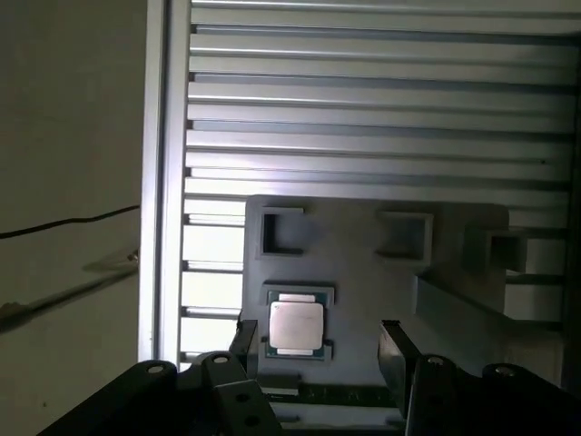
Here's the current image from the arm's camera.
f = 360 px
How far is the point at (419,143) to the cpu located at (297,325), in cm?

around 18.1 centimeters

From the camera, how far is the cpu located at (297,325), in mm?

around 284 millimeters

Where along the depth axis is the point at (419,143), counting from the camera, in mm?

around 299 millimeters

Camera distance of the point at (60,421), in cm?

around 7.7 centimeters

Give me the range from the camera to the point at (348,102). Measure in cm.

around 29.9 centimeters

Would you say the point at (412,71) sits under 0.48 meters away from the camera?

yes

